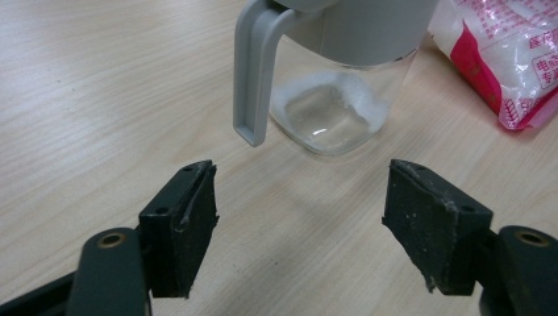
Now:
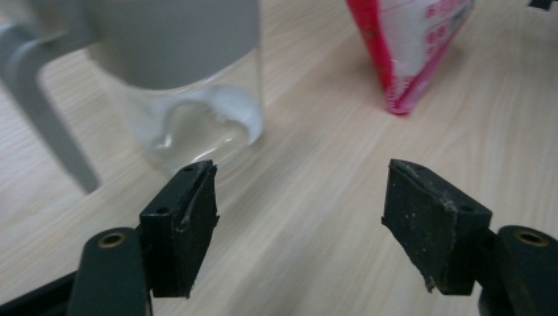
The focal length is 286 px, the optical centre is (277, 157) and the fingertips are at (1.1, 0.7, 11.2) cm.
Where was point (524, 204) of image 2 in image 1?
out of view
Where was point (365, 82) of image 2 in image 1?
[469, 94]
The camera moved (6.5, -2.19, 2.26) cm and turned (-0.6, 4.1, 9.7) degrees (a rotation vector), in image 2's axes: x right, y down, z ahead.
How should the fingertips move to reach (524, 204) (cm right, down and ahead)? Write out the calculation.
In image 1: out of view, so can't triangulate
Depth ≈ 16.0 cm
Right of the camera ≈ 14.0 cm
Down from the camera ≈ 2.7 cm
From the fingertips = (right, down, depth) - fingertips = (14.0, 2.7, 16.0) - (1.1, 0.7, 11.2) = (12.9, 2.0, 4.8) cm
Between the fingers? no
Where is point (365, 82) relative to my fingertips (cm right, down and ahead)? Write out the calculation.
In image 1: (469, 94)
Lens distortion: small
With the camera's turn undone = (469, 94) rotated by (0.6, -4.1, -9.7) degrees = (428, 65)
Shift in x = 428 - 365 = 63 px
Pixels from centre = 428 - 277 = 151 px
Depth = (focal length × move right - pixels from centre × move ahead) / shift = (286 × 6.5 - 151 × 2.26) / 63 = (1859 - 341.26) / 63 = 1517.74 / 63 = 24.1 cm
Right of the camera = (x - centre x) × depth / focal length = (365 - 277) × 24.1 / 286 = 7.4 cm
Down from the camera = (y - centre y) × depth / focal length = (82 - 157) × 24.1 / 286 = -6.3 cm
From the fingertips = (right, down, depth) - fingertips = (7.4, -6.3, 24.1) - (1.1, 0.7, 11.2) = (6.3, -7.0, 12.9) cm
Between the fingers? no
